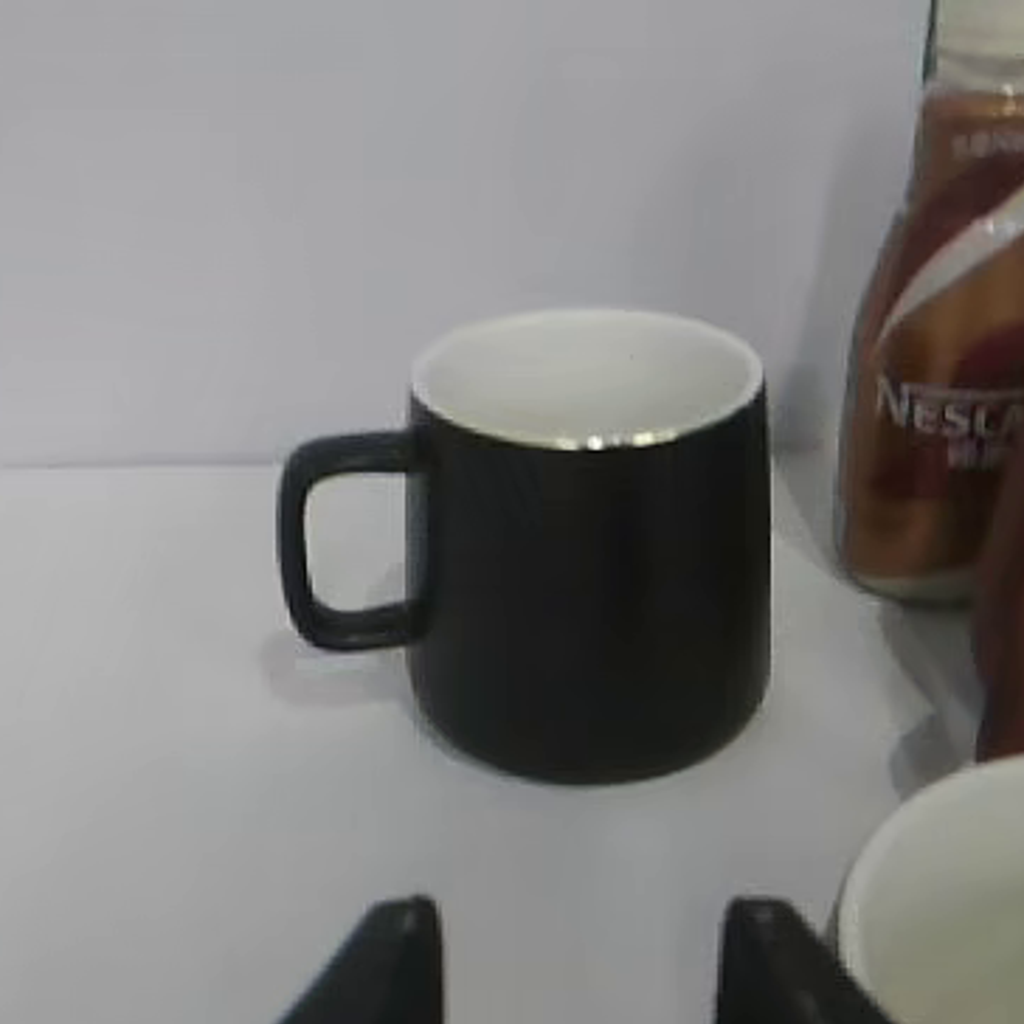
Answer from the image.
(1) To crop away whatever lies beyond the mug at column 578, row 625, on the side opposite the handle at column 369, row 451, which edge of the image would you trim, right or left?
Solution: right
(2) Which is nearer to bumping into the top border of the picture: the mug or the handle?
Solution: the handle
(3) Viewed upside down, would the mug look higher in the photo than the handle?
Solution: yes
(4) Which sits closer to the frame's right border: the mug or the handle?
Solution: the mug
